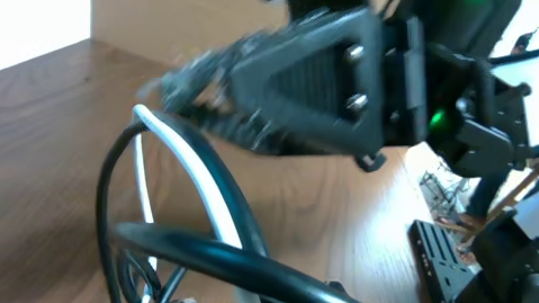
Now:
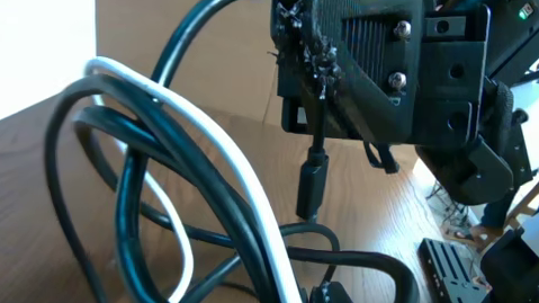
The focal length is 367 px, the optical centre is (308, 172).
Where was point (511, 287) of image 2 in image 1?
[499, 267]
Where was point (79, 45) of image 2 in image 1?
[73, 3]
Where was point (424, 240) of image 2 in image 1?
[415, 221]
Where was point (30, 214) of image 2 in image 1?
[19, 170]
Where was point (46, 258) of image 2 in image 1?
[35, 214]
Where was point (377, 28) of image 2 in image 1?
moved
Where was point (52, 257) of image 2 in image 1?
[41, 213]
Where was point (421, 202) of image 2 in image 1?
[414, 186]
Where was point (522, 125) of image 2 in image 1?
[525, 98]
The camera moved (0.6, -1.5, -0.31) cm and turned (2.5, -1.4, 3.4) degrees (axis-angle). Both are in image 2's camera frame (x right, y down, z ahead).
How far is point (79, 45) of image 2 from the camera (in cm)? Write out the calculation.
Same point in image 1: (73, 3)
Lens distortion: small
Without the rotation = (73, 3) rotated by (-2.5, 1.4, -3.4) degrees = (81, 38)
Parallax in y = 38 − 45 = -7 px, too small to triangulate
Depth by eye ≈ 76.9 cm
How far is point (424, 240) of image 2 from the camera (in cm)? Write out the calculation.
Same point in image 1: (415, 221)
Lens distortion: small
Without the rotation = (415, 221) rotated by (-2.5, 1.4, -3.4) degrees = (429, 231)
Parallax in y = 231 − 240 = -9 px, too small to triangulate
Depth by eye ≈ 62.3 cm
